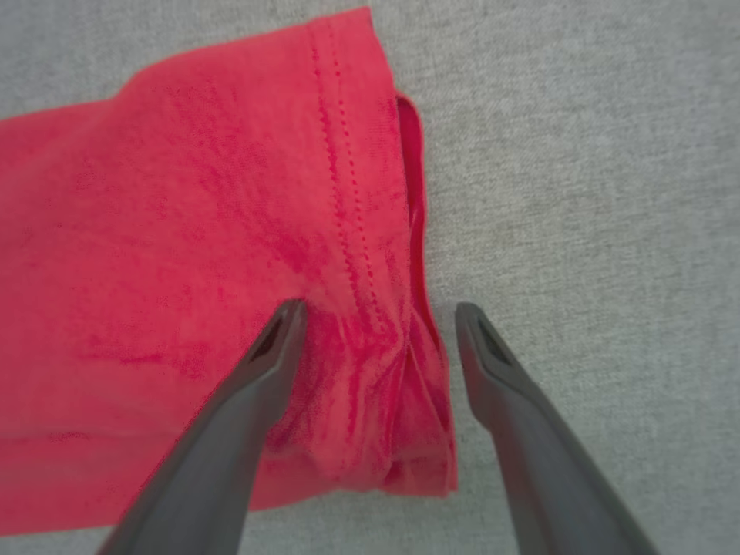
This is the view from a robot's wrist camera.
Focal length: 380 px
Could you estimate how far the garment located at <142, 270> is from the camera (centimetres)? 11 cm
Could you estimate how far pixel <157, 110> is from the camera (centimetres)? 10 cm
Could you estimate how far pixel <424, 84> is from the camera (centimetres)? 11 cm
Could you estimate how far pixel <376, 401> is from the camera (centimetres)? 10 cm
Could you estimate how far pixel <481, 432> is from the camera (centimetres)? 11 cm
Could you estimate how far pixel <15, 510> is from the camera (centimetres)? 13 cm
